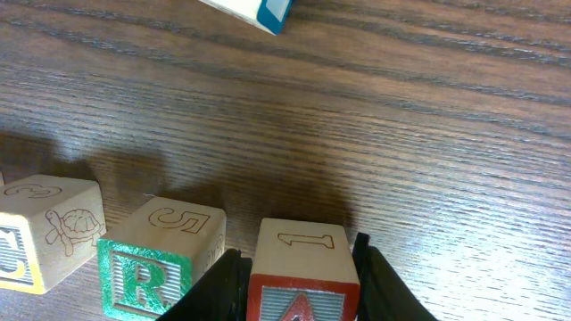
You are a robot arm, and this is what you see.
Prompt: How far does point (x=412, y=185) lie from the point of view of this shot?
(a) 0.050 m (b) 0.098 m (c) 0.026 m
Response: b

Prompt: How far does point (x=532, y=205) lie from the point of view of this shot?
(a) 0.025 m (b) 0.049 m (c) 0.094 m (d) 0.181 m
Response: c

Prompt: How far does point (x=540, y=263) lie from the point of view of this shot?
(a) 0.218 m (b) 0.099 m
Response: b

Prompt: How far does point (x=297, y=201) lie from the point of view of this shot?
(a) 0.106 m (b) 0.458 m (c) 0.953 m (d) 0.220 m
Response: a

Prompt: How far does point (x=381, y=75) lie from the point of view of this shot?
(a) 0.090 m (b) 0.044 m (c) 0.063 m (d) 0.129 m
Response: a

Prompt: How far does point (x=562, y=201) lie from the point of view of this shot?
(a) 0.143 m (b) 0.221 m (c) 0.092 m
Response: c

